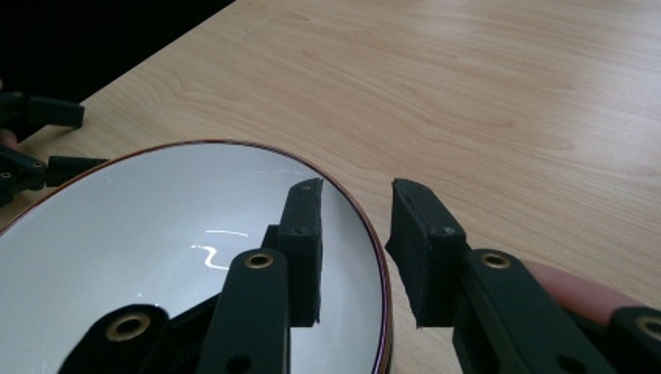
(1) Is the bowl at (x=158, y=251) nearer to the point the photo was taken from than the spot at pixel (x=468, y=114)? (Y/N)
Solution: Y
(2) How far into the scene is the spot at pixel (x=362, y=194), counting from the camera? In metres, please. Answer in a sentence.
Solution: The estimated depth of the spot at pixel (x=362, y=194) from the camera is 0.241 metres.
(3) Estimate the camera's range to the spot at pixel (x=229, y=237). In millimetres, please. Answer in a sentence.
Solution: The camera is separated from the spot at pixel (x=229, y=237) by 190 millimetres.
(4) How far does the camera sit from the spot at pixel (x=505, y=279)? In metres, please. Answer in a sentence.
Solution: The range from the camera to the spot at pixel (x=505, y=279) is 0.066 metres.
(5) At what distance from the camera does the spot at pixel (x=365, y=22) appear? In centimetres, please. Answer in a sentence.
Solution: The estimated depth of the spot at pixel (x=365, y=22) from the camera is 36.9 centimetres.
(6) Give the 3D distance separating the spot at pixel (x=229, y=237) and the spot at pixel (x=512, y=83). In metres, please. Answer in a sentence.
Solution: From the spot at pixel (x=229, y=237) to the spot at pixel (x=512, y=83) it is 0.258 metres.
